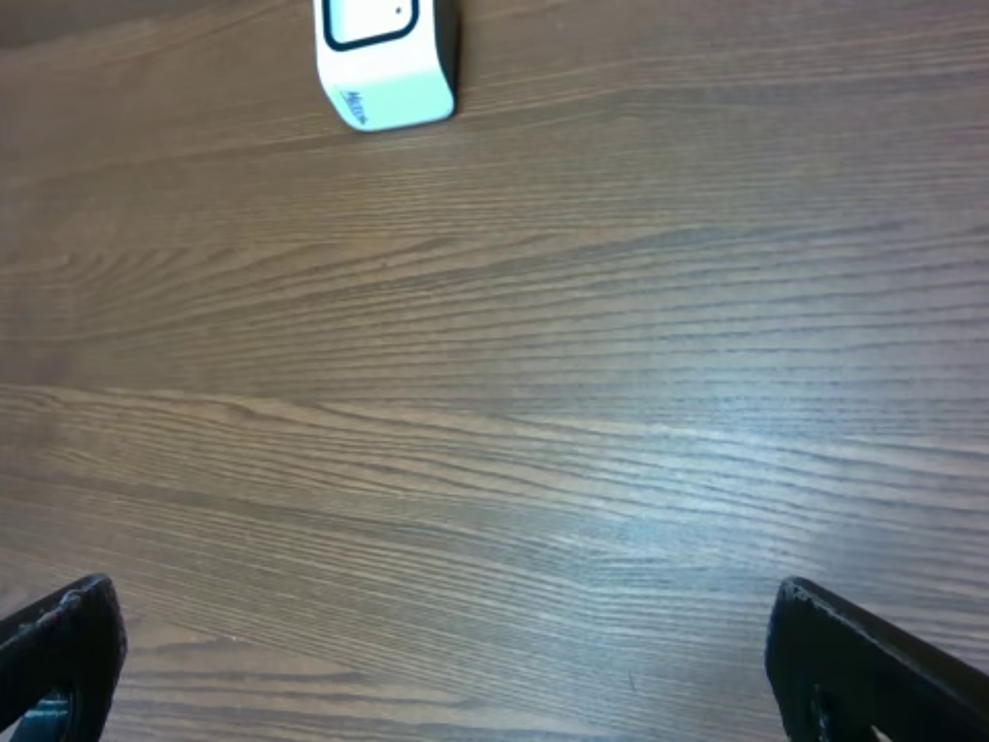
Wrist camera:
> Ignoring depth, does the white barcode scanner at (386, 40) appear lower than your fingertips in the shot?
no
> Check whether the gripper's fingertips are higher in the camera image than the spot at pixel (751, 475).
no
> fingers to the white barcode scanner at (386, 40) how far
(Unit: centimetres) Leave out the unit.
43.1
